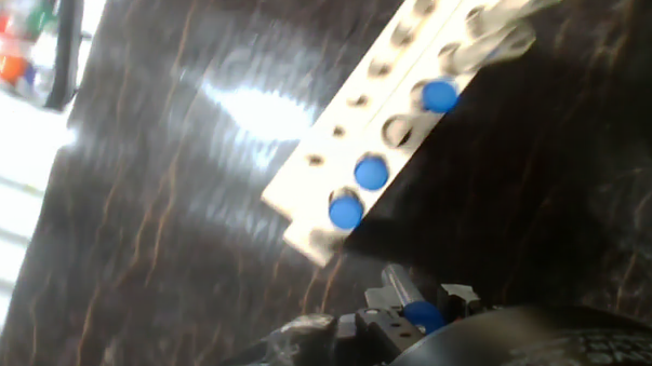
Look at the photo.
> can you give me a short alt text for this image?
a robot gripper with a capped tube beside a pale tube rack on a dark marbled surface.
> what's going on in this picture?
a gripper is holding a blue-capped tube over a dark, shiny, veined surface, near a pale rack that has more tubes in it.
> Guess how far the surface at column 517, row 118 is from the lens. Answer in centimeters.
Around 39.7 centimeters.
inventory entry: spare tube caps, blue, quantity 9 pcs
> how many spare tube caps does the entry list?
9 pcs
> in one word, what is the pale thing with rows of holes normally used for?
holding
